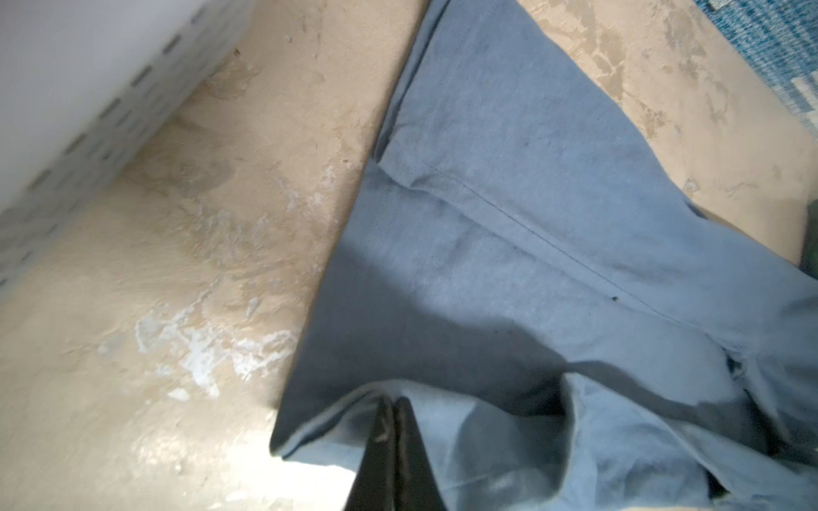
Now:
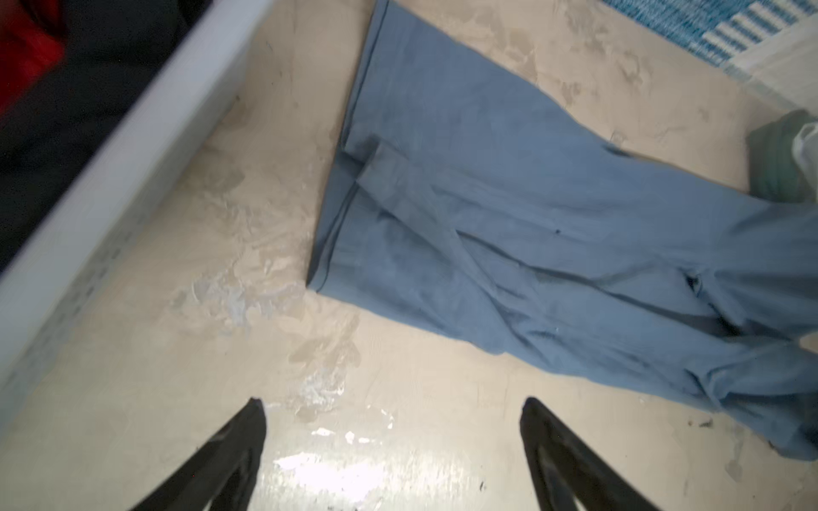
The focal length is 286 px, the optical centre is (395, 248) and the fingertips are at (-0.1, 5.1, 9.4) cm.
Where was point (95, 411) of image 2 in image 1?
out of view
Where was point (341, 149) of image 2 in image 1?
[376, 161]
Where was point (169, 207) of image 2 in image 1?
[111, 204]
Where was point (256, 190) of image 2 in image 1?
[248, 194]
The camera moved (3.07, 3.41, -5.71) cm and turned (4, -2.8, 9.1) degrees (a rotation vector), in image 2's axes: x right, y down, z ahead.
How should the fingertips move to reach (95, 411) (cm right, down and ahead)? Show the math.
Match in image 1: out of view, so can't triangulate
Depth by eye ≈ 16.2 cm
Right of the camera ≈ -17.0 cm
Down from the camera ≈ 8.7 cm
Offset = (right, down, depth) − fingertips = (-17.0, 8.7, 16.2) − (-0.1, 5.1, 9.4) = (-16.9, 3.6, 6.8) cm
Would the fingertips close on that exact spot? no
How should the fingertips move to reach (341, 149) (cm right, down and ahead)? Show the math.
Match in image 1: (376, 161)
Lens distortion: small
With the camera's turn undone = (376, 161) rotated by (-4, 2.8, -9.1) degrees = (379, 185)
Shift in x = 379 − 341 = 38 px
Pixels from centre = 379 − 395 = -16 px
Depth = (focal length × move right − pixels from centre × move ahead) ÷ shift = (286 × 3.07 − (-16) × (-5.71)) ÷ 38 = (878.02 − 91.36) ÷ 38 = 786.66 ÷ 38 = 20.7 cm
Right of the camera ≈ -3.9 cm
Down from the camera ≈ -6.7 cm
Offset = (right, down, depth) − fingertips = (-3.9, -6.7, 20.7) − (-0.1, 5.1, 9.4) = (-3.8, -11.8, 11.3) cm
Would the fingertips close on that exact spot? no
